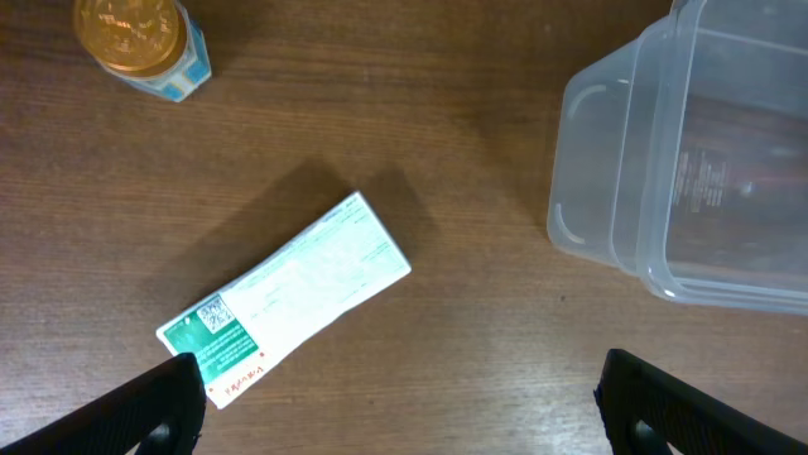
State the distance between the gripper fingertips and the small bottle near (142, 37).
(A) 23.5 centimetres (B) 46.8 centimetres (C) 16.7 centimetres (D) 33.2 centimetres
(C) 16.7 centimetres
